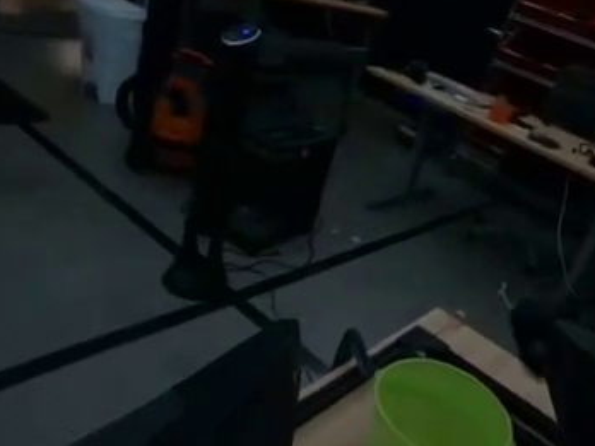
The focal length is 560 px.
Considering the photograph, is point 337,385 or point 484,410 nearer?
point 484,410

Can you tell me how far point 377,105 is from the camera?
505.1 centimetres

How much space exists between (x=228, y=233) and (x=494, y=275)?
5.024ft

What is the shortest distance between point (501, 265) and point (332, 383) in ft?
8.989

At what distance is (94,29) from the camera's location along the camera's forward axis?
3502 millimetres

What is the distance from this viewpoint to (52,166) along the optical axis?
2891mm

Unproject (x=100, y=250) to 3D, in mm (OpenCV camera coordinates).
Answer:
(-786, 115, 2374)

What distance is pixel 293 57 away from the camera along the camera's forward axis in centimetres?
362.1

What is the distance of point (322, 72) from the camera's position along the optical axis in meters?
3.692

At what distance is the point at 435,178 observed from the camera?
13.804 feet

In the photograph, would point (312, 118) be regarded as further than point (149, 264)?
Yes

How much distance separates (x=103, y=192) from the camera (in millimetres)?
2795

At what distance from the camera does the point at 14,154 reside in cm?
290.6

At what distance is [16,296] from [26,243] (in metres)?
0.337

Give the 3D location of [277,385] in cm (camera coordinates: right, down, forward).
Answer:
(-0.3, 2.6, 8.8)

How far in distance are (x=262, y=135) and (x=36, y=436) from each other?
4.612 feet

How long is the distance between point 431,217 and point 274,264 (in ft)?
4.409

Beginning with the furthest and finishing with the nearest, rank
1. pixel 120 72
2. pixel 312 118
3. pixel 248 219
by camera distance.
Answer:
pixel 120 72
pixel 312 118
pixel 248 219

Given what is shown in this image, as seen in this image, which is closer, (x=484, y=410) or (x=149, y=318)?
(x=484, y=410)

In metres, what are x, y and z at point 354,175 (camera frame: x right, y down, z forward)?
(0.405, -0.328, 3.826)

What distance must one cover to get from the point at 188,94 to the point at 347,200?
110.1 centimetres

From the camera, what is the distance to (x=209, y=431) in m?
0.064

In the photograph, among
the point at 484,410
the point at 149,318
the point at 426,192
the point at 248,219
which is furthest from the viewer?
the point at 426,192
